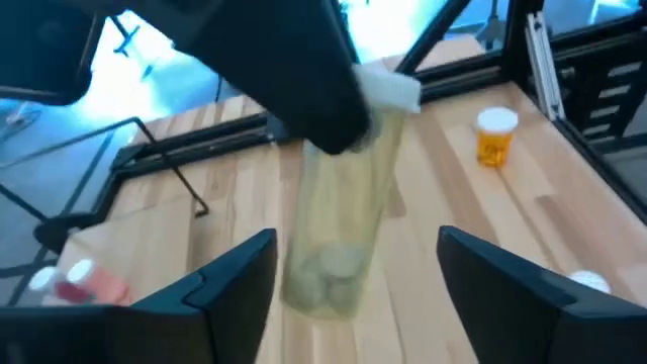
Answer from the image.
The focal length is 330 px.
### Determine the left-right offset of the bottle at (88, 276) from the fingertips.
1. left: 26.3 centimetres
2. right: 26.3 centimetres
1

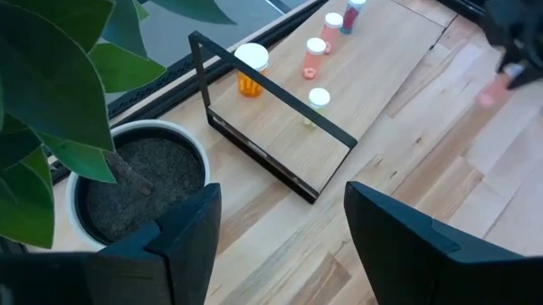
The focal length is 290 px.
### Determine the left-right offset of the bottle at (317, 43) from the fingertips.
1. right: 7.3 centimetres
2. left: 7.3 centimetres
1

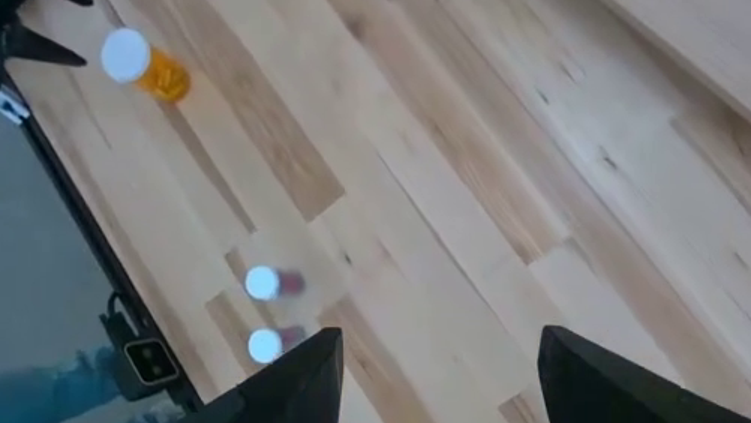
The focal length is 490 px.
### Determine the left-right offset of the white cap at (125, 54) from the fingertips.
1. left: 24.8 centimetres
2. right: 24.8 centimetres
1

